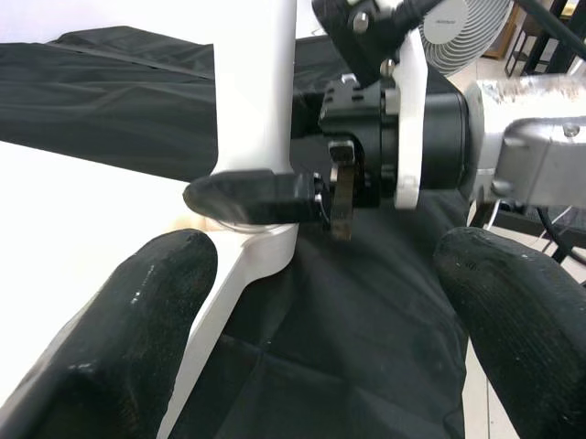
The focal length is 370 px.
| estimated 3D distance, pixel (x=387, y=107) to pixel (x=361, y=195) (millimetres) | 38 |
| depth excess of pixel (x=387, y=107) over pixel (x=502, y=290) (millimetres) | 68 |
| viewer distance to pixel (x=440, y=104) (millimetres) | 151 |
| pixel (x=361, y=195) depth value (millimetres) | 160 |
